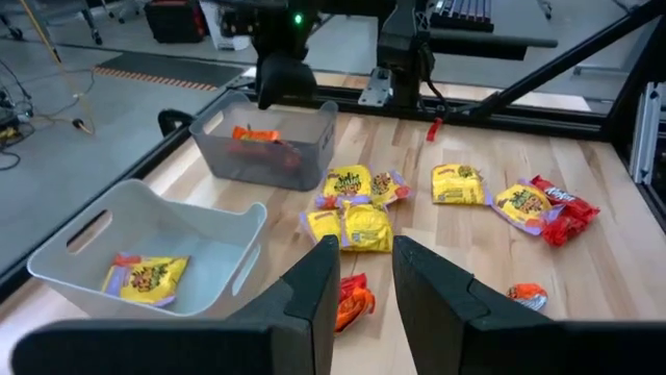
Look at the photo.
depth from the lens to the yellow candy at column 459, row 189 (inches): 18.5
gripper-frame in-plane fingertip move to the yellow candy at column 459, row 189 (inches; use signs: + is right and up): [+6.3, -4.0]
